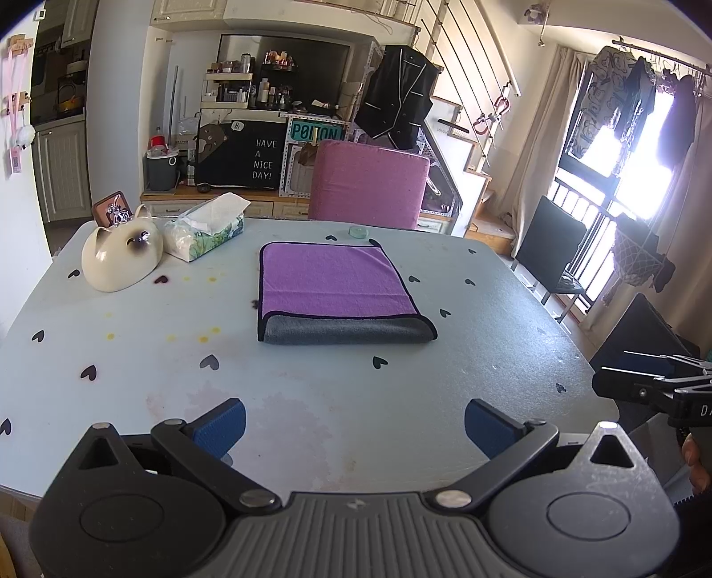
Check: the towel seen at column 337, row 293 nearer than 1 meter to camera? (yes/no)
Yes.
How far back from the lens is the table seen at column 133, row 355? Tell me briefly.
Roughly 0.40 meters from the viewpoint.
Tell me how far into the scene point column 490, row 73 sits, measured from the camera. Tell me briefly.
1.73 meters or so.
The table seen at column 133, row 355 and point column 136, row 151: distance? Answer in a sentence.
I get 2.04 meters.
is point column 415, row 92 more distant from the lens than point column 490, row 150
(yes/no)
No.
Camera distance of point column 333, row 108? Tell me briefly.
About 2.05 meters.
